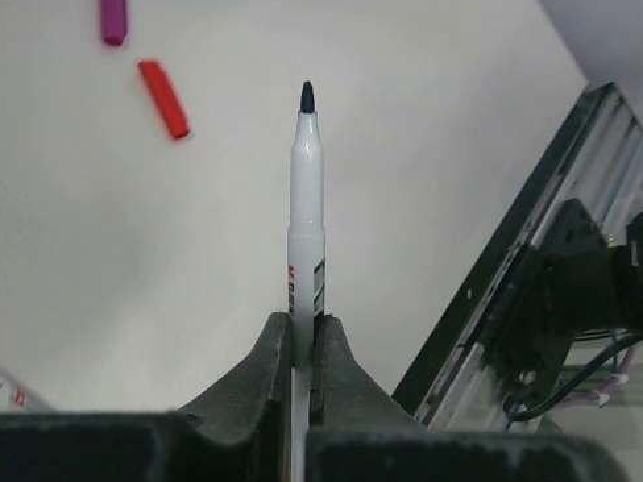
Q1. What's the straight distance from the whitish pen @ [305, 219] over to the purple cap @ [111, 3] in inches?
A1. 8.4 inches

Q2. Which is the far one, the whitish pen @ [305, 219] or the surface at [100, 239]?
A2. the surface at [100, 239]

Q3. Which is at less depth: the surface at [117, 432] or the purple cap @ [111, 3]?
A3. the surface at [117, 432]

Q4. Measure the straight-line distance from the surface at [142, 349] to the surface at [384, 473]. I need it in inches.
A4. 9.4 inches

Q5. Which object lies further away from the lens, the surface at [305, 256] or the surface at [142, 349]?
A5. the surface at [142, 349]

Q6. So how far away from us is the surface at [384, 473] in this picture in inches?
A6. 1.2 inches

